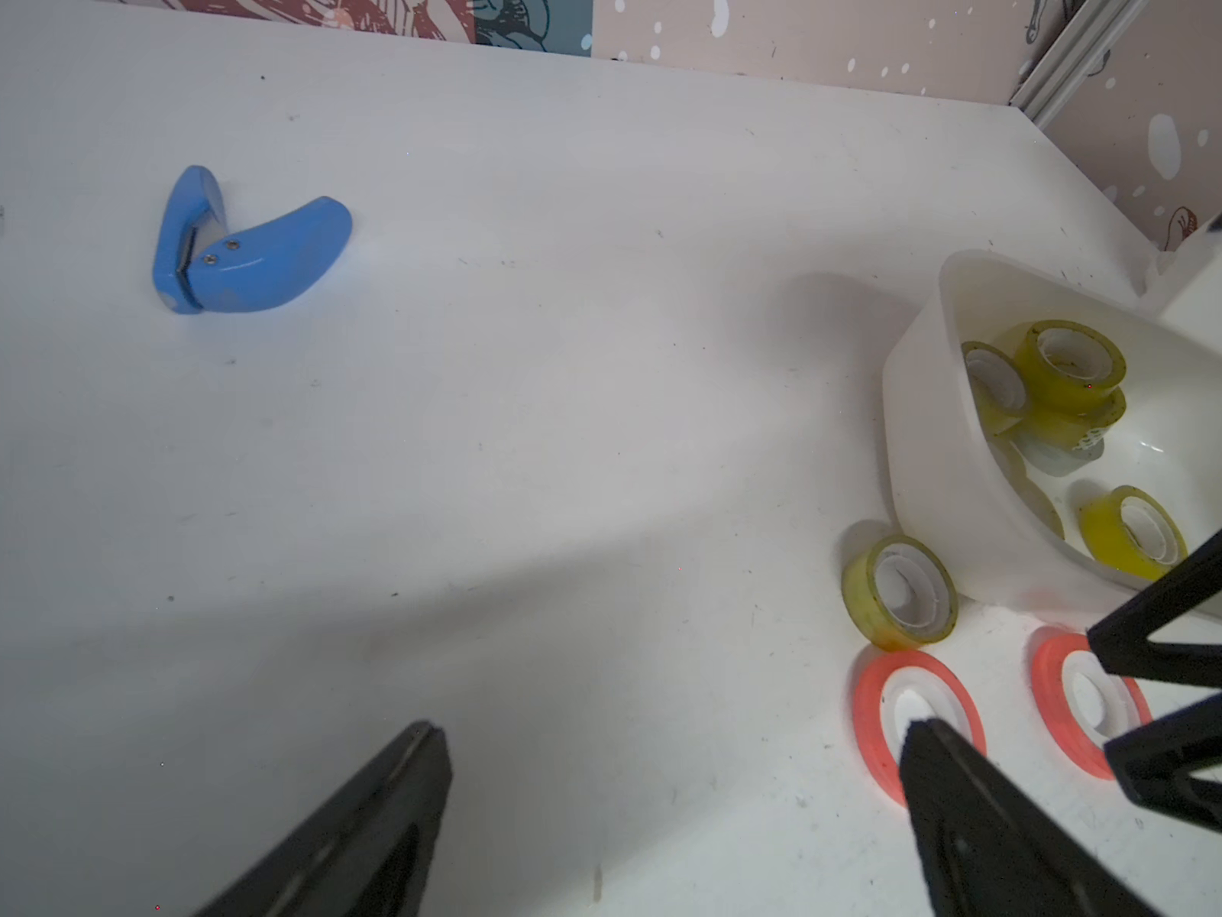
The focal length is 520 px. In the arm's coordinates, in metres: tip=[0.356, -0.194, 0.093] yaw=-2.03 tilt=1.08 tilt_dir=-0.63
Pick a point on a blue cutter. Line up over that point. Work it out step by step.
Blue cutter: pixel (217, 269)
Spot straight below the gripper: (600, 770)
Offset right in the picture ≈ -0.153 m
Offset up in the picture ≈ 0.140 m
Picture right, in the arm's axes = (cos(yaw), sin(yaw)) = (cos(-2.03), sin(-2.03)) = (-0.443, -0.896)
Picture up, in the arm's axes = (-sin(yaw), cos(yaw)) = (0.896, -0.443)
Move = offset right * picture right + offset up * picture up = -0.153 * (-0.443, -0.896) + 0.140 * (0.896, -0.443) = (0.193, 0.075) m
New position = tip + move = (0.356, -0.194) + (0.193, 0.075) = (0.549, -0.119) m
Distance to move = sqrt(0.193^2 + 0.075^2) = 0.207 m
Lined up before the move (within 0.02 m)? 0.207 >= 0.02, so no
